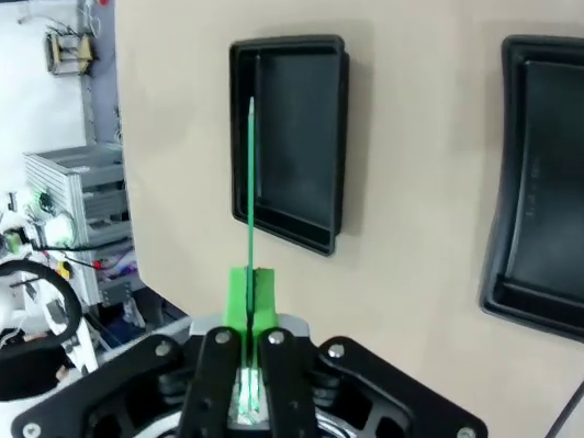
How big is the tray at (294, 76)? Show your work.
Real span ≈ 18.9 cm
Opposite edges: (289, 37), (289, 239)
Span in the image = 239 − 37 = 202 px
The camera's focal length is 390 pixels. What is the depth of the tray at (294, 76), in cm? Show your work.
Distance = focal length × real span ÷ span in the image = 390 × 18.9 ÷ 202 = 36.5 cm
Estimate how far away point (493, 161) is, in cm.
24.6
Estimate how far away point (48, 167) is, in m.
1.752
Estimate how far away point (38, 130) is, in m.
2.863
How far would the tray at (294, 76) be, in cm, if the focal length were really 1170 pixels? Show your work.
Distance = focal length × real span ÷ span in the image = 1170 × 18.9 ÷ 202 = 109.5 cm
